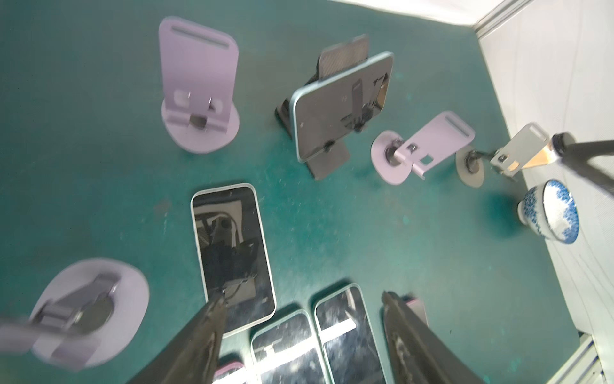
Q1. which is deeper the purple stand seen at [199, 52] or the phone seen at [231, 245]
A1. the phone

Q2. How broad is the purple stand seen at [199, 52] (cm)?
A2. 6.1 cm

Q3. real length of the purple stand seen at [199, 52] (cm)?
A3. 13.0 cm

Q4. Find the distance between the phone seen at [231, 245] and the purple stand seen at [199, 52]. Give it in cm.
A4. 18.1 cm

